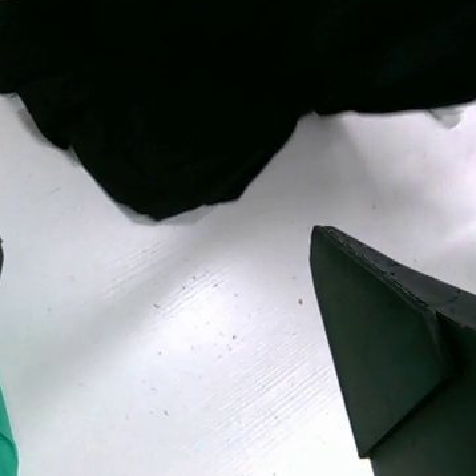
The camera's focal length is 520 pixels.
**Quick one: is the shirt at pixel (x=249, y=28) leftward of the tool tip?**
Nope.

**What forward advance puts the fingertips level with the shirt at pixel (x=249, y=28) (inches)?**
Approx. 13.2 in.

